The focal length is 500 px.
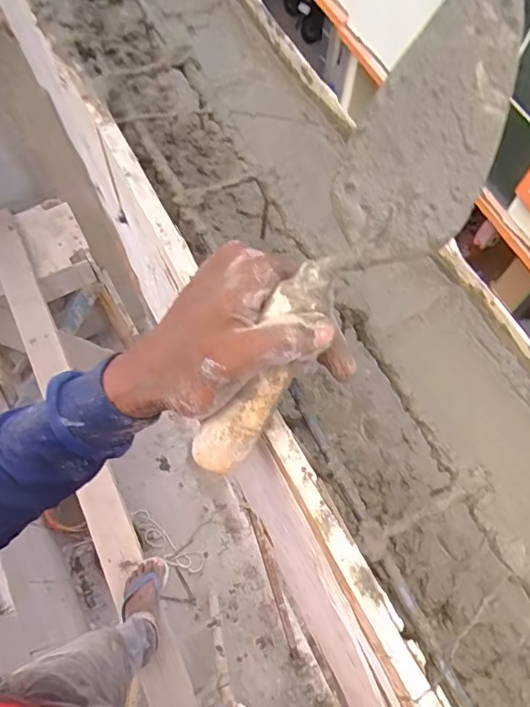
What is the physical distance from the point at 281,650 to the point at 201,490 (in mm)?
887

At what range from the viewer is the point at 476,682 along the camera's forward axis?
0.309 m

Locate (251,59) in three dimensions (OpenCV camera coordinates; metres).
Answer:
(-0.016, -0.335, 0.606)

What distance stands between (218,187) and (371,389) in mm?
204

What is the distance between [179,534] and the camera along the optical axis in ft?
8.410

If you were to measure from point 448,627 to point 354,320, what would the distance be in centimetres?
22.4

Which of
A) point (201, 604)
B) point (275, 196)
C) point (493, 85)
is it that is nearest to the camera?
point (493, 85)

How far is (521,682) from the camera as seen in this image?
0.313 meters

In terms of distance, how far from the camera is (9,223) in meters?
1.877

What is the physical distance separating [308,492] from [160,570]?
1.186 m

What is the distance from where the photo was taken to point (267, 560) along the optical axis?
1820 mm

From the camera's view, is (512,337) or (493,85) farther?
(512,337)

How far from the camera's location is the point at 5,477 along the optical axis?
30.2 cm

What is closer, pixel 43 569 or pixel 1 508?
pixel 1 508

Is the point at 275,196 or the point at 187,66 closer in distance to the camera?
the point at 275,196

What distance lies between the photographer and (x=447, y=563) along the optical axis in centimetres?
35.4

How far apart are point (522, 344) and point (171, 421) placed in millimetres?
2522

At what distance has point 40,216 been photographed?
1.951 meters

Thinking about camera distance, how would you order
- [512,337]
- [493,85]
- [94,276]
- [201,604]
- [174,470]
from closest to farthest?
[493,85] < [512,337] < [94,276] < [201,604] < [174,470]

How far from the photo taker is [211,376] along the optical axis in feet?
0.820

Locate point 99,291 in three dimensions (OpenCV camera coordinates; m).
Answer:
(-0.714, -0.261, 2.164)

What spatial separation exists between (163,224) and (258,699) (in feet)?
8.262

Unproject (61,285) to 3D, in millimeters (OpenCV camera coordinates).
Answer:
(-816, -267, 2013)
